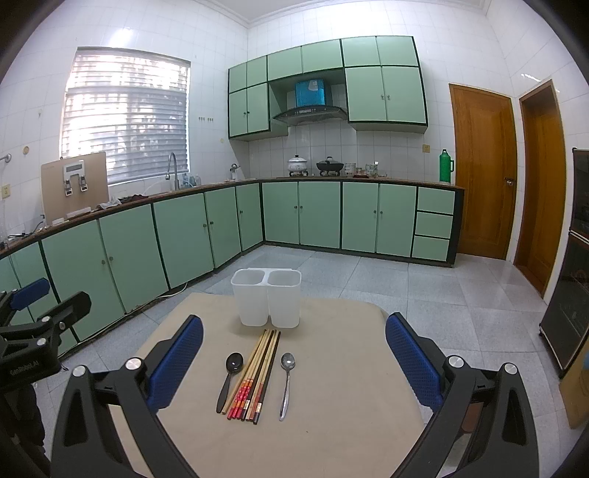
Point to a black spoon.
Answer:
(232, 369)

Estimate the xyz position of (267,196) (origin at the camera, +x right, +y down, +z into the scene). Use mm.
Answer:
(-306, -613, 2486)

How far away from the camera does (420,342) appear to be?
0.082 metres

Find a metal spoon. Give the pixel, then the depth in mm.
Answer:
(286,382), 349 mm

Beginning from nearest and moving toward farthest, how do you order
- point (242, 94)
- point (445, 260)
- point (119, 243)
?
point (119, 243), point (445, 260), point (242, 94)

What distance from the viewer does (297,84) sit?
2090 mm

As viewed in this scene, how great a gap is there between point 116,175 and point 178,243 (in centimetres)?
87.5

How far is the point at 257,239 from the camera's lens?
2.566 meters

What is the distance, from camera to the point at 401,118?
166.6 centimetres

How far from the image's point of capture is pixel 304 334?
47.8 cm

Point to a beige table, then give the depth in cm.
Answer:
(350, 368), 37.3 cm

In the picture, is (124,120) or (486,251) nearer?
(124,120)

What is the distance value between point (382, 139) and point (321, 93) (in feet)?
2.810

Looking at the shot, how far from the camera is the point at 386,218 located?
1978mm

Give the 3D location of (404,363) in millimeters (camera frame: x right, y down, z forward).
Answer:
(51, 53, 87)

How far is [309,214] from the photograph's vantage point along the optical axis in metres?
2.335

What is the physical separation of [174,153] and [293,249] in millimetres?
1600

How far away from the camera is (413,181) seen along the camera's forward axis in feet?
5.971

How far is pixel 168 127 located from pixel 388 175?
2434 mm

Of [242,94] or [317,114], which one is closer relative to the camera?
[317,114]

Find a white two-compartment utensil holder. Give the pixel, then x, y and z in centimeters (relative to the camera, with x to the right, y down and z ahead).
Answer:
(266, 302), at (-6.2, 11.3, 48.3)

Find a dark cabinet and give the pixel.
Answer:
(574, 276)
